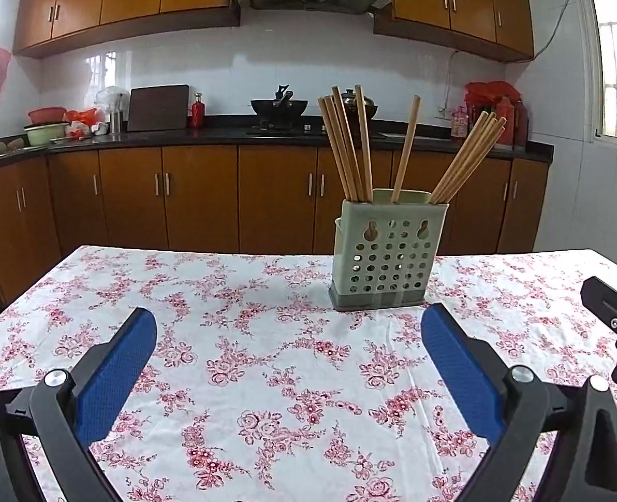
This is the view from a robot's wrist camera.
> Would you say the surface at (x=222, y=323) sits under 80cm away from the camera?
Yes.
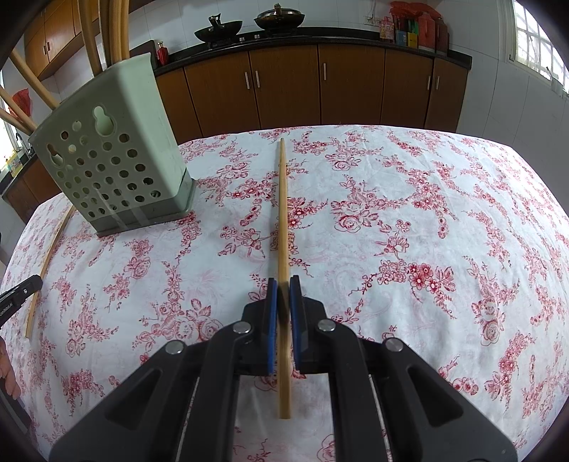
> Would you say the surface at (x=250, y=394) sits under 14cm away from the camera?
Yes.
